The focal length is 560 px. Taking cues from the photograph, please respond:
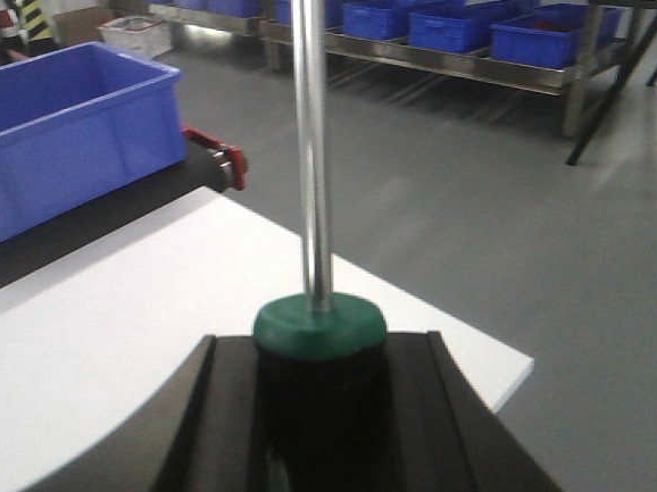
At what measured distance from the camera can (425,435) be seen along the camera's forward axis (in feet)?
0.269

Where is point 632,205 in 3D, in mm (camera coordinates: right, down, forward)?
(1174, -159, 2200)

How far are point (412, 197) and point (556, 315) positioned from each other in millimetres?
826

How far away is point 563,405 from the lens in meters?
1.508

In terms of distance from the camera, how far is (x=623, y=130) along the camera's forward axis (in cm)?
269.2

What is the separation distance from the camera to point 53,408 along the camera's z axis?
2.212 feet

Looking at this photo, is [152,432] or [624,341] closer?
[152,432]

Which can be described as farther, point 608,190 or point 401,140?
point 401,140

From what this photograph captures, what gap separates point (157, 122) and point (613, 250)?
65.03 inches

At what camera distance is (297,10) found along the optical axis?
101mm

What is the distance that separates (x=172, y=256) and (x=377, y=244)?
1.313 metres

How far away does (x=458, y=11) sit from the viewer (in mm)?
3037

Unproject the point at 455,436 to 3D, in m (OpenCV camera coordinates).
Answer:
(0.018, 0.027, 0.081)

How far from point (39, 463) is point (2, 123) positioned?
30.10 inches

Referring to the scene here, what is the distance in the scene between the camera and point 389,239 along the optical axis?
7.090 feet

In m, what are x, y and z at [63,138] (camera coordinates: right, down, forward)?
(-0.426, -0.174, 0.898)

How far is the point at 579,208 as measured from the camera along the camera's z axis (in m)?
2.217

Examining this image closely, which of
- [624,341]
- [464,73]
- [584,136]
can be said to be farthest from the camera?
[464,73]

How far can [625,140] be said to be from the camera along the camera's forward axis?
103.10 inches

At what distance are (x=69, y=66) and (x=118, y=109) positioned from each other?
1.067 ft

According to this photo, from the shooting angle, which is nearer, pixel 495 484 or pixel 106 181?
pixel 495 484

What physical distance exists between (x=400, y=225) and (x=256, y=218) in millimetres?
1327

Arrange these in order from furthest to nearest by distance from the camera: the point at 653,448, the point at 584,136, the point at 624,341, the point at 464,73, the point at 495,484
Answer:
1. the point at 464,73
2. the point at 584,136
3. the point at 624,341
4. the point at 653,448
5. the point at 495,484
